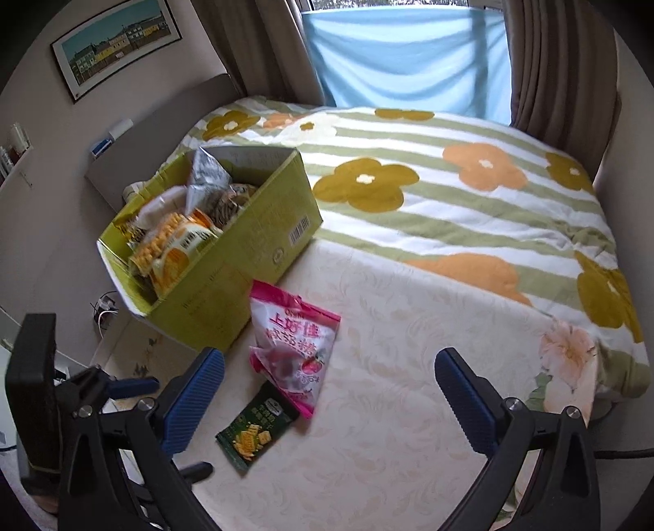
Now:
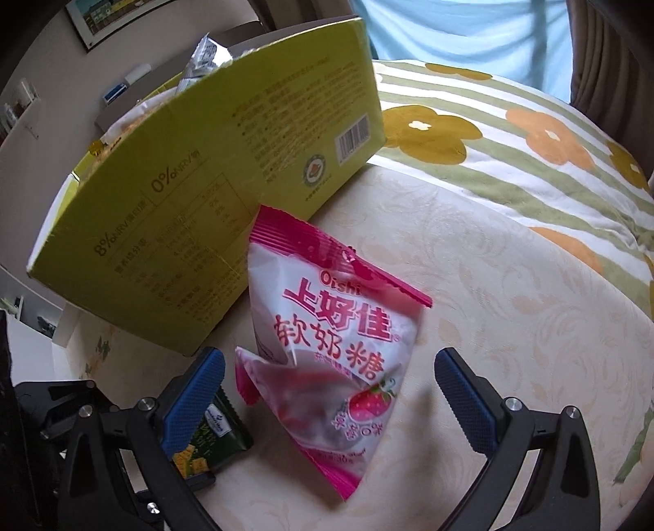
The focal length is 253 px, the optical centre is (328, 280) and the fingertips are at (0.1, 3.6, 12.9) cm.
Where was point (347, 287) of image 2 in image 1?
[297, 315]
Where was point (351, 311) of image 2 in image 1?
[300, 326]
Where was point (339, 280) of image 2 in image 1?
[294, 312]
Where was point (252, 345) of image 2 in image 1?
[254, 343]
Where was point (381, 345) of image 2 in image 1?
[314, 340]
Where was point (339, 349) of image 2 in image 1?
[294, 342]
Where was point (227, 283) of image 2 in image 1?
[240, 316]
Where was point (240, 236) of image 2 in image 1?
[244, 294]
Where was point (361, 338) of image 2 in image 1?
[304, 337]
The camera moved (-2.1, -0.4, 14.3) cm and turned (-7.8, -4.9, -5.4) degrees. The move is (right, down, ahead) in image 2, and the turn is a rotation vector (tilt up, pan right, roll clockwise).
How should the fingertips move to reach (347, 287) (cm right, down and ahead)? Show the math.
Match in image 1: (297, 315)
Lens distortion: small
Corrected for the turn = (297, 315) rotated by (7.8, 4.9, 5.4) degrees = (317, 278)
Shift in x = 317 - 347 = -30 px
Pixels from centre = 317 - 328 = -11 px
Depth = (focal length · move right - pixels from centre · move ahead) / shift = (253 · (-2.1) - (-11) · 14.3) / (-30) = (-531.3 - (-157.3)) / (-30) = -374 / (-30) = 12.5 cm
Right of the camera = (x - centre x) · depth / focal length = (347 - 328) · 12.5 / 253 = 0.9 cm
Down from the camera = (y - centre y) · depth / focal length = (287 - 280) · 12.5 / 253 = 0.3 cm
From the fingertips = (right, down, depth) - fingertips = (0.9, 0.3, 12.5) - (0.1, 3.6, 12.9) = (0.8, -3.3, -0.4) cm
Between the fingers? no
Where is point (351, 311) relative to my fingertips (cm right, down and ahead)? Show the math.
Match in image 1: (300, 326)
Lens distortion: too large to triangulate
Depth ≈ 11.6 cm
Right of the camera = (x - centre x) · depth / focal length = (351 - 328) · 11.6 / 253 = 1.1 cm
Down from the camera = (y - centre y) · depth / focal length = (311 - 280) · 11.6 / 253 = 1.4 cm
From the fingertips = (right, down, depth) - fingertips = (1.1, 1.4, 11.6) - (0.1, 3.6, 12.9) = (1.0, -2.2, -1.3) cm
Between the fingers? no
